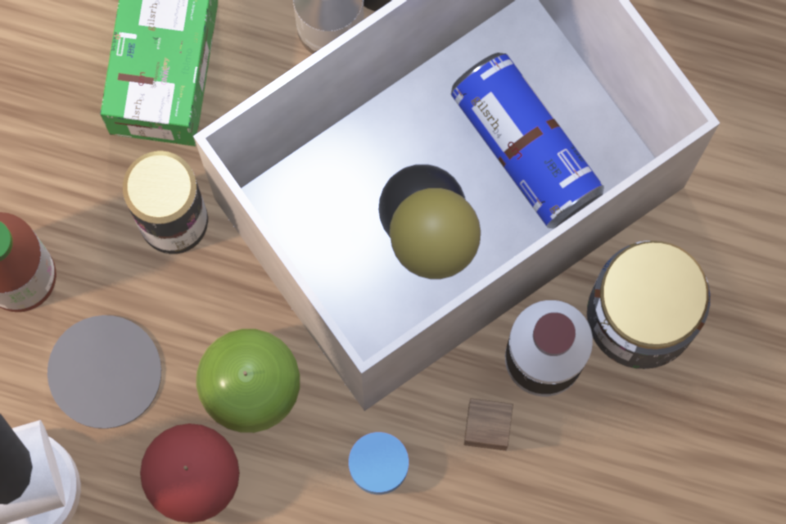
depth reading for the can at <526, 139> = 1.96 m
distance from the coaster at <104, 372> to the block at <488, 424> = 0.29 m
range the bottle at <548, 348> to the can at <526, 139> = 0.18 m
